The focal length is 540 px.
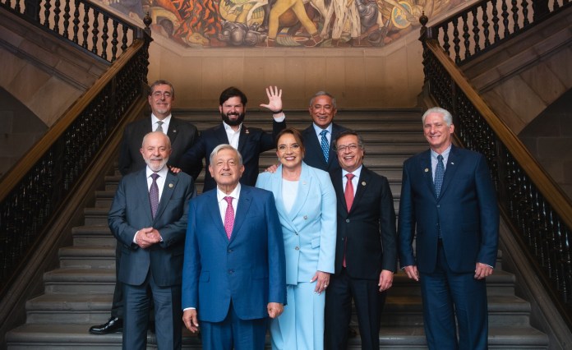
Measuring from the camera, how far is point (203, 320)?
8.74 ft

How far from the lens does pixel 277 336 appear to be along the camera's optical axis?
2828 mm

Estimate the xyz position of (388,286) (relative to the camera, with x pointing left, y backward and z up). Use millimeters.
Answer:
(-549, -2918, -597)

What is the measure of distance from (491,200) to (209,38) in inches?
308

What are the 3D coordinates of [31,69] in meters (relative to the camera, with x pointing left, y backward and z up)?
(3.26, -6.96, 1.35)

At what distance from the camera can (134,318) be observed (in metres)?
2.93

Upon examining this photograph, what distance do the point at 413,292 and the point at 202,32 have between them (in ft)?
23.6

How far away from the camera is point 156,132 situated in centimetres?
302

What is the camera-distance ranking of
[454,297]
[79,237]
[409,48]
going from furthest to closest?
[409,48]
[79,237]
[454,297]

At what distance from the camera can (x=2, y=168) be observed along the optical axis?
8469 mm

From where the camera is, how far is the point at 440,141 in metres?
2.98

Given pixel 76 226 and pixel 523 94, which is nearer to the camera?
pixel 76 226

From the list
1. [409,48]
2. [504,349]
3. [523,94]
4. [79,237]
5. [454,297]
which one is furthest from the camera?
[409,48]

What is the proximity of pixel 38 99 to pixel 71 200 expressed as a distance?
292cm

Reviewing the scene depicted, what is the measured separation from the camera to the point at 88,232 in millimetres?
4434

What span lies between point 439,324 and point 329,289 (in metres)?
0.61

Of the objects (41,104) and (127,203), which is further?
(41,104)

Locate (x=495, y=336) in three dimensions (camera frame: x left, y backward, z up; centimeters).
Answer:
(-133, -345, -102)

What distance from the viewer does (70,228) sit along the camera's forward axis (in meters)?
4.46

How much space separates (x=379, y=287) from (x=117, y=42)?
5.20 m

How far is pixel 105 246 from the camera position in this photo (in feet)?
14.5

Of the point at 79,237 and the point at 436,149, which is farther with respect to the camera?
the point at 79,237

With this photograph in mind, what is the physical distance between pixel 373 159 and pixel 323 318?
2.97 m
